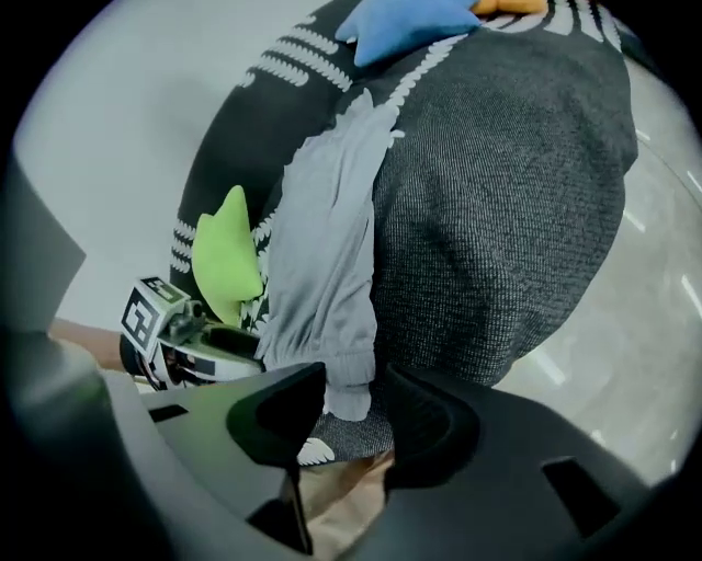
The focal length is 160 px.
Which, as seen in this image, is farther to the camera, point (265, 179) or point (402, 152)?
point (265, 179)

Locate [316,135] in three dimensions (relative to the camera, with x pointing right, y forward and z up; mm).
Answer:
(-104, 375, 405)

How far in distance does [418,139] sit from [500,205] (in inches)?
4.17

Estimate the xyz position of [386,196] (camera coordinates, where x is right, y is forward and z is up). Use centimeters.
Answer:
(2.9, 13.7, 7.3)

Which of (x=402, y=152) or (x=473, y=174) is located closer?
(x=473, y=174)

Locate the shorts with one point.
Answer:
[329,251]

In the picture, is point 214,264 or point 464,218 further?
point 214,264

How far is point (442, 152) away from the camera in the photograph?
112mm

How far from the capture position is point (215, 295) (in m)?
0.334

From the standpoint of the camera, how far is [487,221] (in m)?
0.086

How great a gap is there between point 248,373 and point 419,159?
289 millimetres

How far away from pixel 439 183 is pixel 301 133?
0.463m

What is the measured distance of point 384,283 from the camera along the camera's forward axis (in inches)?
5.05

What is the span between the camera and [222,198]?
379 millimetres

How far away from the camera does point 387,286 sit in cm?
12.6

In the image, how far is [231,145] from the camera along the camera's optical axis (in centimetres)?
31.3

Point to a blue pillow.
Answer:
[406,27]

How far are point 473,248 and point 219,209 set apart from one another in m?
0.427

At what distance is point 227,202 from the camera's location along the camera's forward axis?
0.910 ft
